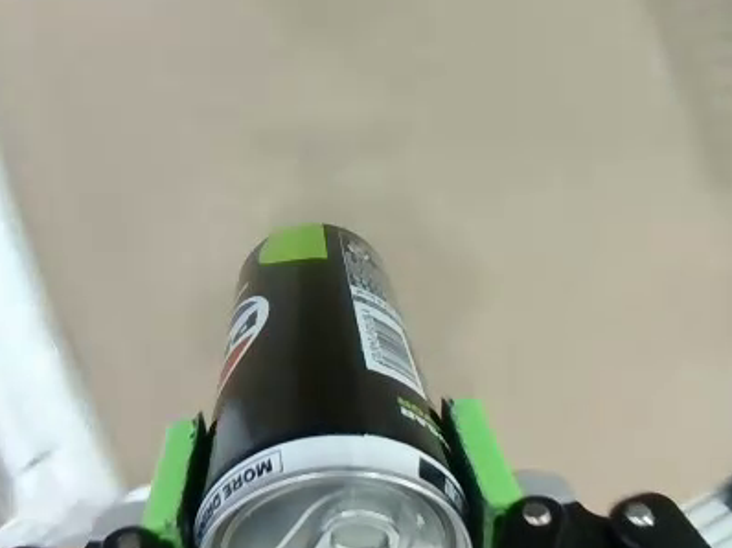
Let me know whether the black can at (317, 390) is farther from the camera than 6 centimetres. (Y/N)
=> Y
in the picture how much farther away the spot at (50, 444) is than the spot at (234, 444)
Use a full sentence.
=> The camera's distance to the spot at (50, 444) is greater than its distance to the spot at (234, 444) by 24.7 centimetres.
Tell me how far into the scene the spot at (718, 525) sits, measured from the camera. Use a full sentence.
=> From the viewpoint of this photo, the spot at (718, 525) is 57.4 centimetres away.
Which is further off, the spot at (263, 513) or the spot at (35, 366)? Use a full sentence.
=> Of the spot at (263, 513) and the spot at (35, 366), the one sitting further away is the spot at (35, 366).
